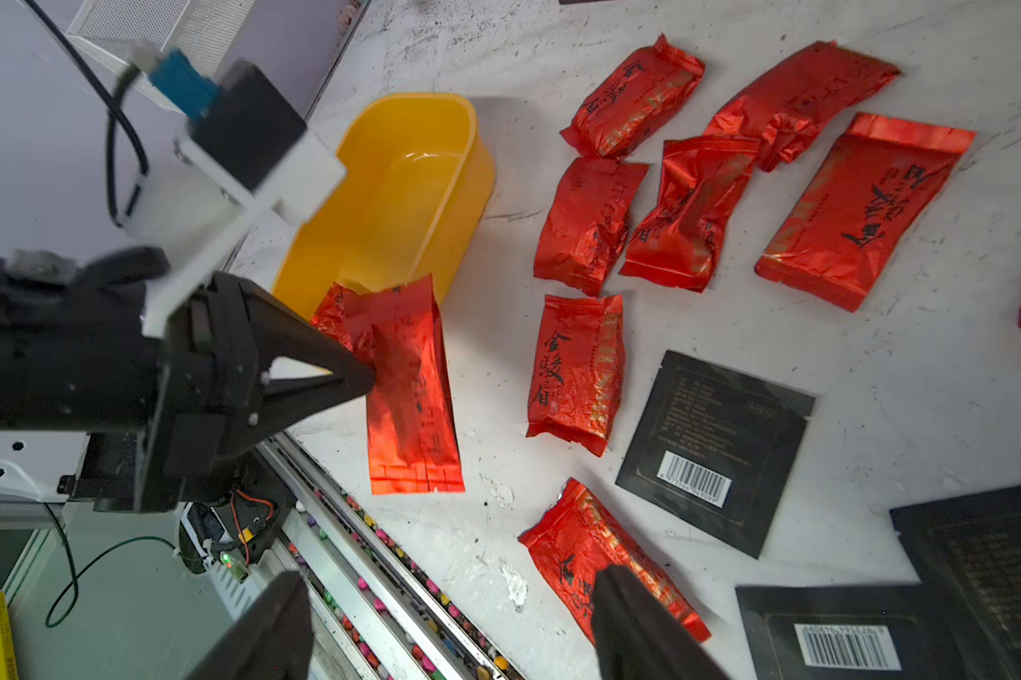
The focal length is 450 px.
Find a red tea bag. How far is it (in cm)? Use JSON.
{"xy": [634, 102], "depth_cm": 33.2}
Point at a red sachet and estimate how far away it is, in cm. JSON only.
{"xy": [886, 168], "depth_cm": 24.7}
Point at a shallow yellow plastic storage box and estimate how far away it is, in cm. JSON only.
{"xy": [391, 232], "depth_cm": 46.1}
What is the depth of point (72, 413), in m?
0.156
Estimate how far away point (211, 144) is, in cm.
14.3
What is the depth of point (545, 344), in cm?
31.0
